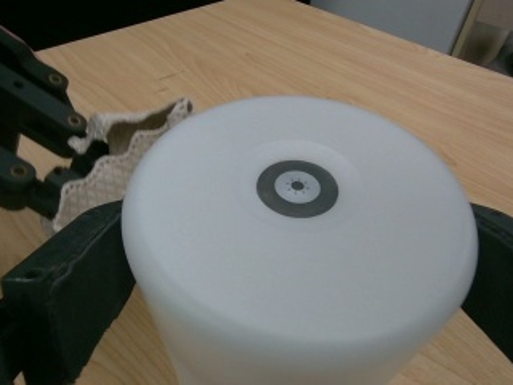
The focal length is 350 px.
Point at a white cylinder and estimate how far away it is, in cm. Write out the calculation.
Location: (302, 236)
Edge pixels: (124, 240), (475, 240)
Size in the image = 475 - 124 = 351 px
Real size ~ 6.8 cm
Distance = focal length * real size / size in the image = 350 * 6.8 / 351 = 6.8 cm
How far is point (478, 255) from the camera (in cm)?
7.6
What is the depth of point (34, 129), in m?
0.143
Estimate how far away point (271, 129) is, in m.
0.087
